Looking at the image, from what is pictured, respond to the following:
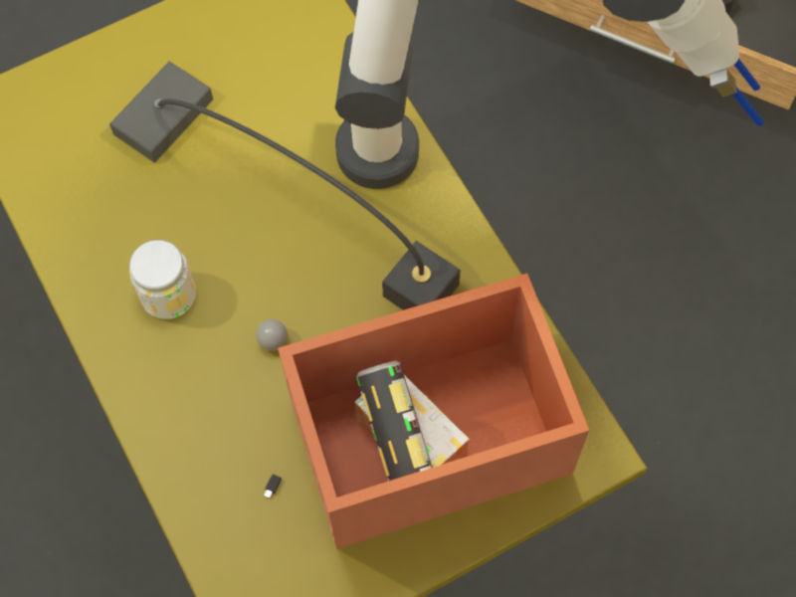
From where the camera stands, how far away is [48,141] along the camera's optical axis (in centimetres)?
189.3

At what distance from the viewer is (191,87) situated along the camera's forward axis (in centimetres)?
188.7

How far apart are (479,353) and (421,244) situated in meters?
0.156

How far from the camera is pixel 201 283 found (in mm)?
1807

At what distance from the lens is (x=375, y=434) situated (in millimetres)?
1597

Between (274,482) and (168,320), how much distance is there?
10.15 inches

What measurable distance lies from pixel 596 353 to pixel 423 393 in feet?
2.989

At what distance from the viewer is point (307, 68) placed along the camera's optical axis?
193.5 cm

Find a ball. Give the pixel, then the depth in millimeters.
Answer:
(272, 334), 1736 millimeters

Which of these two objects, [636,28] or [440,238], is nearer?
[440,238]

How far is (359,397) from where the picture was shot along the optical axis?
1.740 meters

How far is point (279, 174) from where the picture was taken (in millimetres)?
1869

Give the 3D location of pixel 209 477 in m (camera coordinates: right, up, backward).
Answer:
(-0.229, -0.217, -1.704)

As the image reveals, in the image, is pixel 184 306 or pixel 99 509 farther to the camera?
pixel 99 509

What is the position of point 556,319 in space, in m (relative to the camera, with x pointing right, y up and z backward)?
(0.296, -0.040, -2.616)

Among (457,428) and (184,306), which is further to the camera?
(184,306)

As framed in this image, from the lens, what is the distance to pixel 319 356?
1615 mm

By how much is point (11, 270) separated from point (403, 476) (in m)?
1.344
